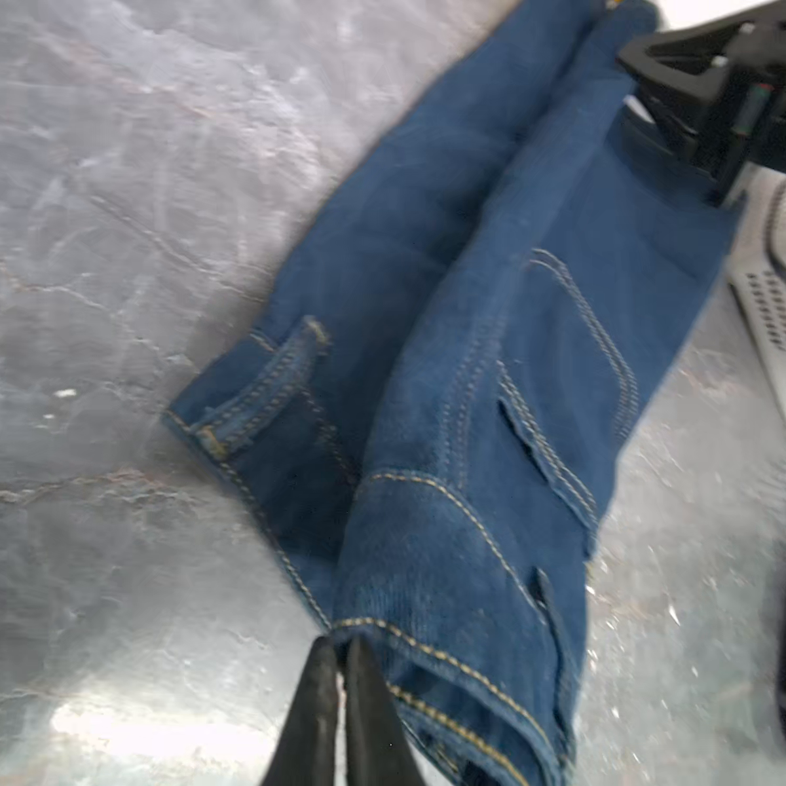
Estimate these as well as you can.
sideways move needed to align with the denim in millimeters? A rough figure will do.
135 mm right

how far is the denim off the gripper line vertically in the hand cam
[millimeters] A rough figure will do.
21 mm up

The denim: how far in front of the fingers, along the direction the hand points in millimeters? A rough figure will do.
189 mm

